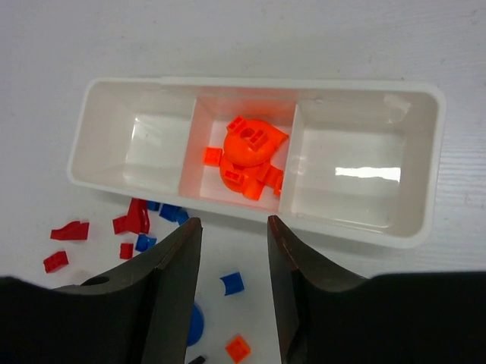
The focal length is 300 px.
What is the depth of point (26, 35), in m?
0.408
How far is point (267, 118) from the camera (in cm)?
26.0
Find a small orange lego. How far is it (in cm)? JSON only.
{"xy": [238, 349], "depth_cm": 24.9}
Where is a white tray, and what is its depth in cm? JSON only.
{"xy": [360, 155], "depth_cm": 23.7}
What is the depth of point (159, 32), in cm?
32.9
